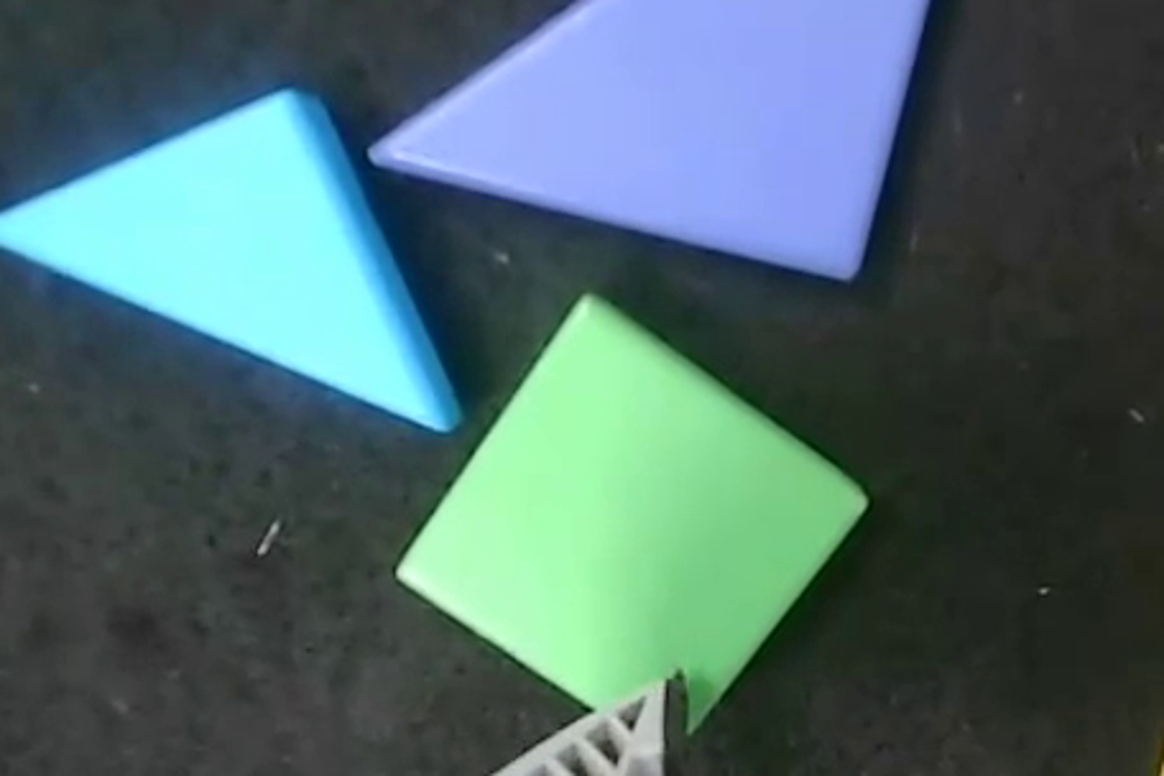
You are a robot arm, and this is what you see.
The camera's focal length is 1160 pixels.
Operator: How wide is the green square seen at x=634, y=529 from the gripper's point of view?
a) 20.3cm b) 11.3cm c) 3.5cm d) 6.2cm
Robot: c
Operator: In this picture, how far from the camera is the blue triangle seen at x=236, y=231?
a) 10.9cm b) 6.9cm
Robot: a
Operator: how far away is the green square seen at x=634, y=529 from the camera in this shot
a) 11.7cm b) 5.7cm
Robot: a
